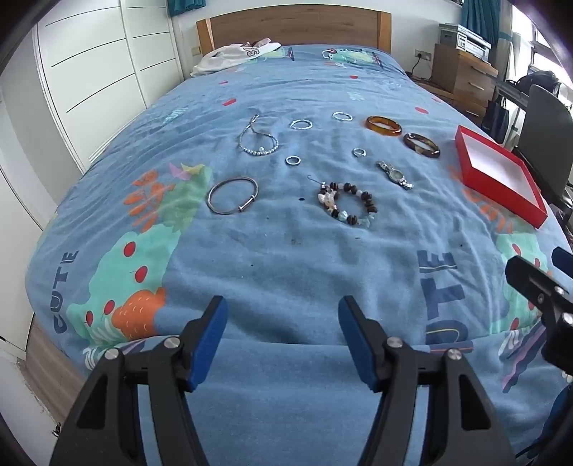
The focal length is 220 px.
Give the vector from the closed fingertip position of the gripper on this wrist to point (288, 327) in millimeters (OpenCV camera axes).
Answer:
(4, 37, 43)

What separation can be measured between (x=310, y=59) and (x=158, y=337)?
4.820 ft

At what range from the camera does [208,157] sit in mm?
332

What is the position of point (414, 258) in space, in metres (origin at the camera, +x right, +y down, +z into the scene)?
(0.136, 0.018, 0.200)

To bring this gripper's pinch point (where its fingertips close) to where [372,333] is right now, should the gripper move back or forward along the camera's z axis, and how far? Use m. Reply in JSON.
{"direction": "back", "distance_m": 0.050}

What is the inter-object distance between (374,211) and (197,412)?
0.260 m

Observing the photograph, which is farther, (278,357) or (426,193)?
(426,193)

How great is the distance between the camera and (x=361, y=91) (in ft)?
1.760

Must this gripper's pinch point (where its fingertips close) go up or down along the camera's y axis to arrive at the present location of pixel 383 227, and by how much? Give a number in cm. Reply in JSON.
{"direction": "up", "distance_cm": 5.1}

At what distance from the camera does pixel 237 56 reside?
1.025m

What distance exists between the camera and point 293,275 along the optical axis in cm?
20.3

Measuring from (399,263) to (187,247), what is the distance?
0.229 m

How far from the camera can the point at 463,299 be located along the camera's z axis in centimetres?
16.9

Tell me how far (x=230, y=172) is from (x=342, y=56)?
1.322 meters

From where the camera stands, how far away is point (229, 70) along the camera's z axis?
0.953 m

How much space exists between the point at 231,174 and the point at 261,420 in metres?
0.295

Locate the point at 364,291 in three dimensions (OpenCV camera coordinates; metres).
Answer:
(0.073, 0.045, 0.187)

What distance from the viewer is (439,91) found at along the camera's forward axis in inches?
42.14

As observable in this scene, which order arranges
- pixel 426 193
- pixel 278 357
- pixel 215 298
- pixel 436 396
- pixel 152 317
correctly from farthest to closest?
pixel 426 193 → pixel 152 317 → pixel 278 357 → pixel 215 298 → pixel 436 396

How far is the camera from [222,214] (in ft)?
0.854

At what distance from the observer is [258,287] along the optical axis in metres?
0.200

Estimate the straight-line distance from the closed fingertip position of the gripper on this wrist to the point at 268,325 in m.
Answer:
0.059

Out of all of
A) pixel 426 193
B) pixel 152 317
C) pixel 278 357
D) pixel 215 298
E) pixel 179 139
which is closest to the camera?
pixel 215 298

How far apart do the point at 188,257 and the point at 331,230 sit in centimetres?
15.7

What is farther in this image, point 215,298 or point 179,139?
point 179,139

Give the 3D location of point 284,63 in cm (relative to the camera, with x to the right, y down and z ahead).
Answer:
(0.3, -99.5, 93.5)

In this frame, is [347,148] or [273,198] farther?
[347,148]
